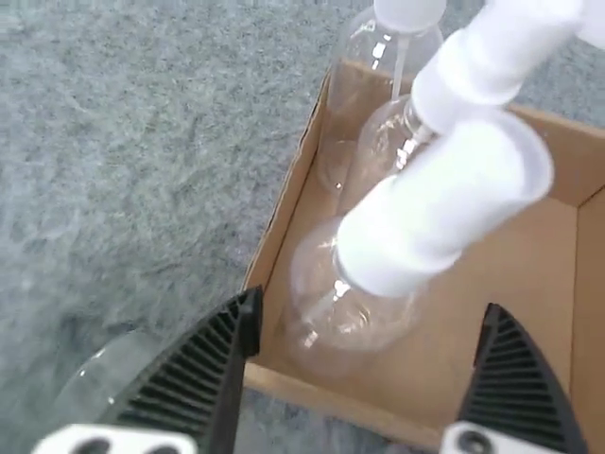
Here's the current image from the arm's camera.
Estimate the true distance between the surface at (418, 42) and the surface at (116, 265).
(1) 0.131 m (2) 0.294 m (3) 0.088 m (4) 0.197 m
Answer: (4) 0.197 m
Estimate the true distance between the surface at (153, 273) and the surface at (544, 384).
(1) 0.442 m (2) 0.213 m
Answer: (2) 0.213 m
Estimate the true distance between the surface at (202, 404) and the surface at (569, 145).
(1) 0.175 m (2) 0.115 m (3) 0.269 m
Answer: (3) 0.269 m
